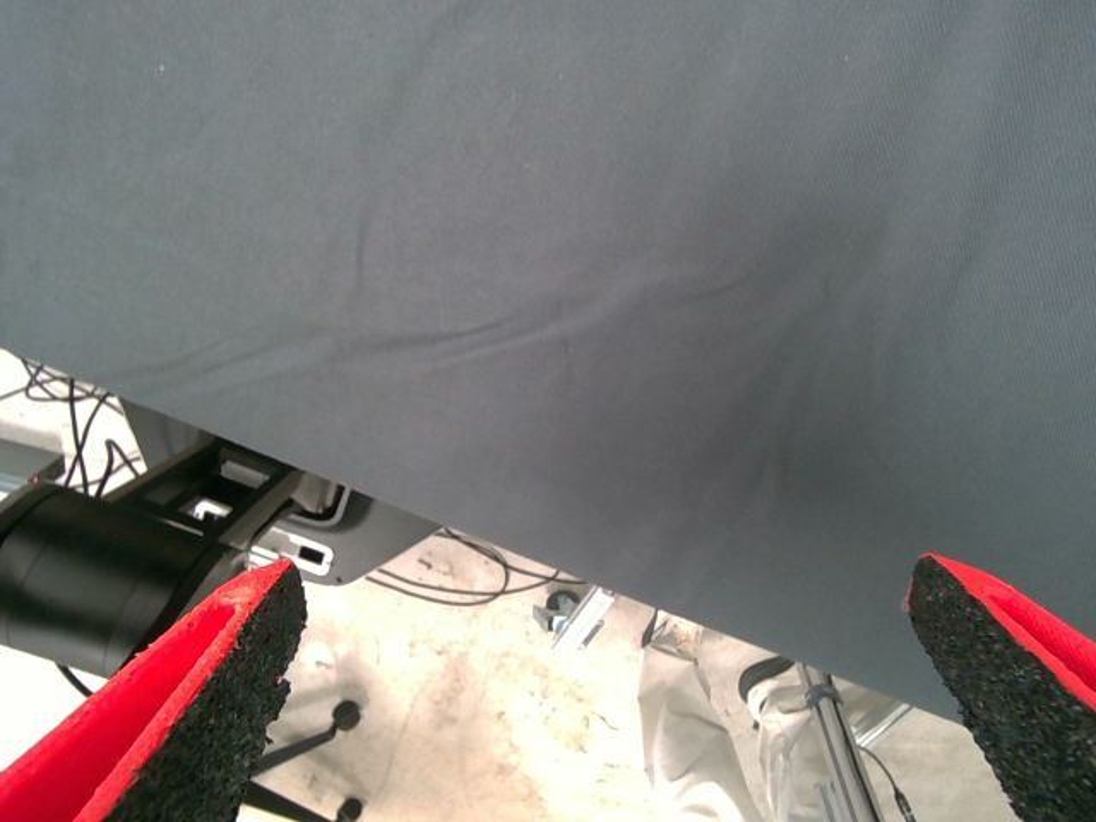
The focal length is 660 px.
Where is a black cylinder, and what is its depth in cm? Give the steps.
Pixel: (96, 574)
Opposite edges: (78, 666), (128, 508)
Size in the image = √((128 - 78)² + (666 - 508)²) = 166 px
Physical size ≈ 11.9 cm
Depth = focal length × physical size / size in the image = 660 × 11.9 / 166 = 47.3 cm
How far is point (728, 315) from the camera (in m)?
0.220
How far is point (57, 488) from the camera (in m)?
0.514
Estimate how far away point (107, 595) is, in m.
0.473
